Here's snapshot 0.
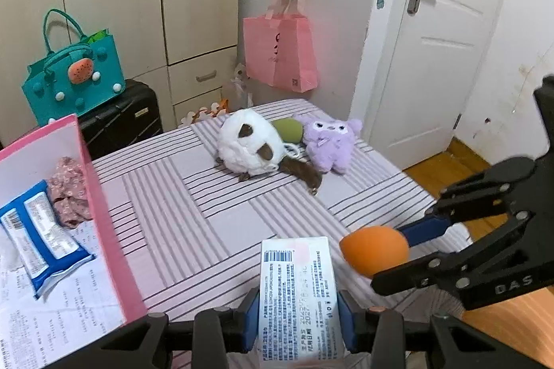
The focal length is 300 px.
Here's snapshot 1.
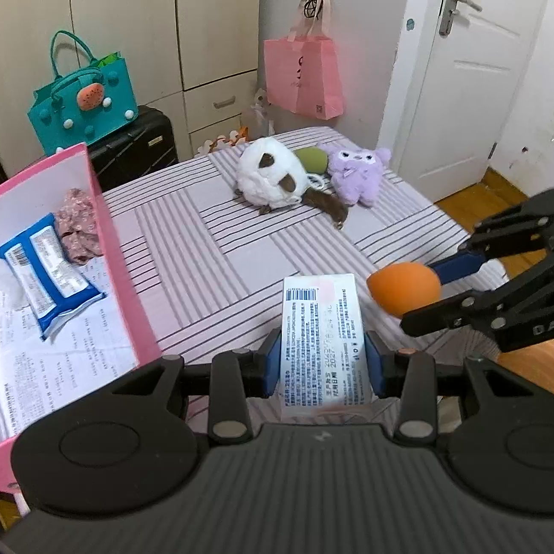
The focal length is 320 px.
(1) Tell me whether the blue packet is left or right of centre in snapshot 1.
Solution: Left.
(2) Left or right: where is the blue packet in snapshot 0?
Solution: Left.
